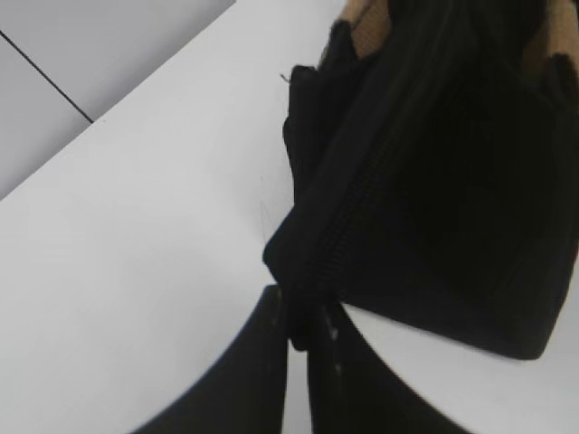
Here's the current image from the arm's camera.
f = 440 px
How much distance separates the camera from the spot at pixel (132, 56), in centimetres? Close to 48.2 cm.
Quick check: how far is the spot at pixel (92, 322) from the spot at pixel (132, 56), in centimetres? The distance is about 28.0 cm.
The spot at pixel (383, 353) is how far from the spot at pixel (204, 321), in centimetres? Close to 13.4 cm.
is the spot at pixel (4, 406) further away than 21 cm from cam yes
